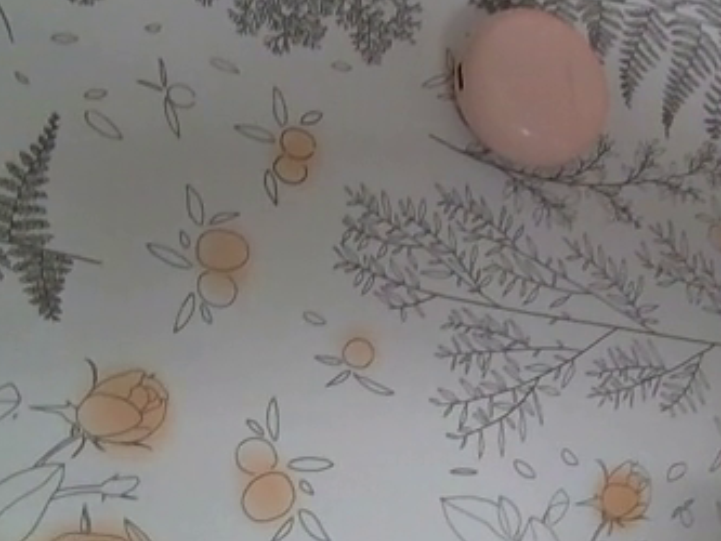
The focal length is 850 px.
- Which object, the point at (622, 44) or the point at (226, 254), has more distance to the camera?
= point at (622, 44)
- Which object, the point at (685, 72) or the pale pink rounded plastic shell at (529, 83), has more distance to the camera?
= point at (685, 72)
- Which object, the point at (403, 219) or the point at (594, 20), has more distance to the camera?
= point at (594, 20)
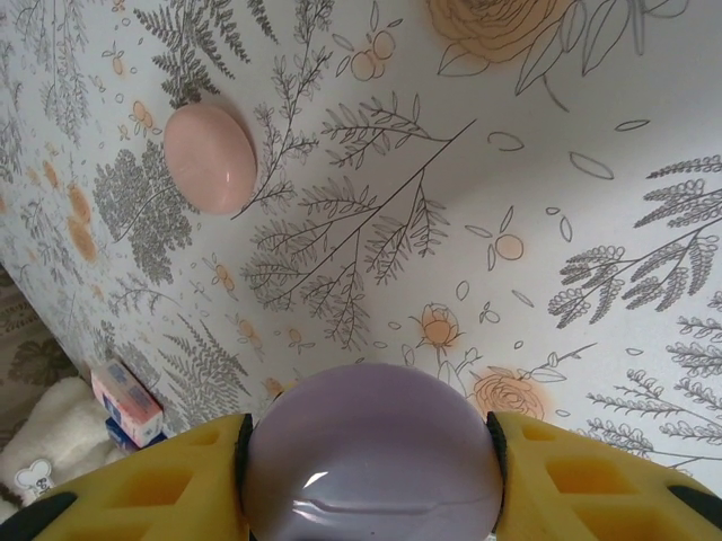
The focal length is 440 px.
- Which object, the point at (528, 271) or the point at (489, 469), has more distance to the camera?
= point at (528, 271)
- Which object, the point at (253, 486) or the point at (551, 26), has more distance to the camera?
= point at (551, 26)
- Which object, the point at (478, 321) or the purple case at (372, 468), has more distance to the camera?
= point at (478, 321)
